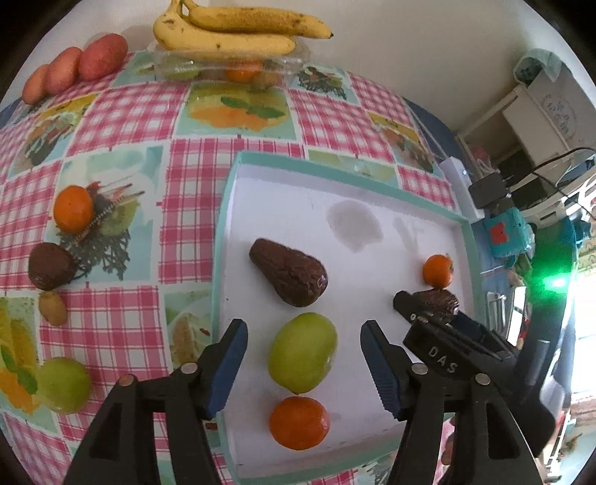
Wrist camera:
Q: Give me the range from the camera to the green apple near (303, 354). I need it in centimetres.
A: I'd say 11.9 cm.
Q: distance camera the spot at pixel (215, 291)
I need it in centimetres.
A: 12.1 cm.
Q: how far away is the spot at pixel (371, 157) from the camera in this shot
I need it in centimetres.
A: 22.9 cm, roughly.
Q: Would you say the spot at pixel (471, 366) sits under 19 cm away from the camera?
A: Yep.
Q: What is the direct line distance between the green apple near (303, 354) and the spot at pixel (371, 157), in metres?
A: About 0.214 m apart.
